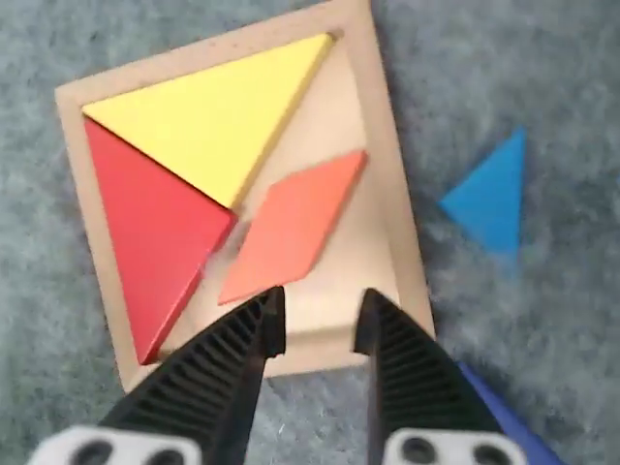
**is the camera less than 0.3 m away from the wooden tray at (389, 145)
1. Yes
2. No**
1.

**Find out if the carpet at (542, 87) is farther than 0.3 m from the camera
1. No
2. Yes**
1.

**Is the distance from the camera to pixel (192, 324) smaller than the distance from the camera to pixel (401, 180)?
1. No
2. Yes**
1.

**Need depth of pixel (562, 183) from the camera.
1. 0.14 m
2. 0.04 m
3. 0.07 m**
1.

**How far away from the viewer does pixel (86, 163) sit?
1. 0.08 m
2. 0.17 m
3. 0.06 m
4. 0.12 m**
2.

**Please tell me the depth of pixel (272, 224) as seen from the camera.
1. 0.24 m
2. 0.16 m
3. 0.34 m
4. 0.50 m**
2.

